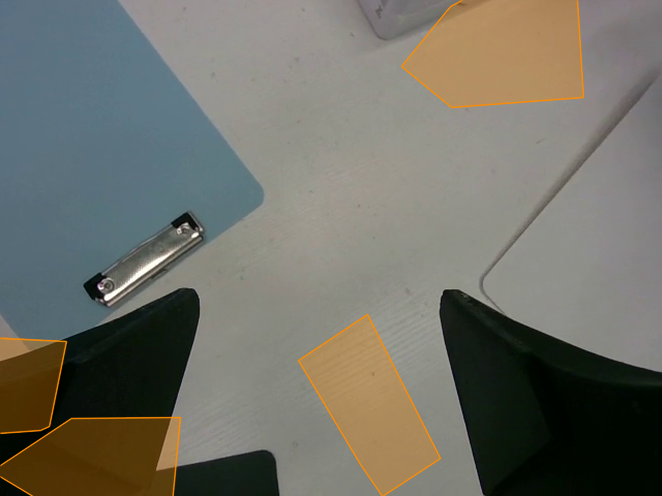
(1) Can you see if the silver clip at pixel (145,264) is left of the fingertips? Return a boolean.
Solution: True
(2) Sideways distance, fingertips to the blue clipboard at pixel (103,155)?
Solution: 18.1cm to the left
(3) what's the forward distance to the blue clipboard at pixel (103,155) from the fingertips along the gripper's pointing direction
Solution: 18.6cm
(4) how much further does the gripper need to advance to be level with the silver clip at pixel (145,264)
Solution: 11.5cm
